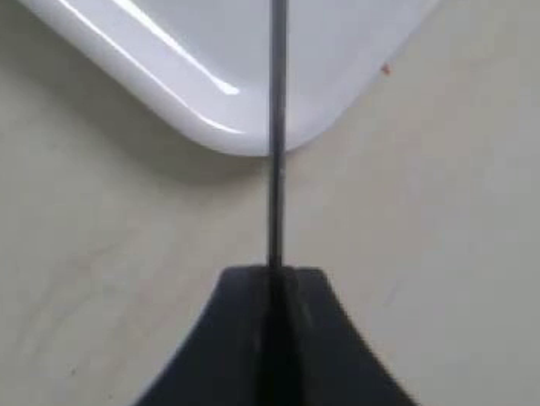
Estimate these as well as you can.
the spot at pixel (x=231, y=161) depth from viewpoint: 19.8 cm
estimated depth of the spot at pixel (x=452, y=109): 21.3 cm
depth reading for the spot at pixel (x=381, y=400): 8.2 cm
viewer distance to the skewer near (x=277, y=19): 19.2 cm
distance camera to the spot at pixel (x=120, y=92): 18.6 cm
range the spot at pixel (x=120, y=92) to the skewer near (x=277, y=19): 4.5 cm
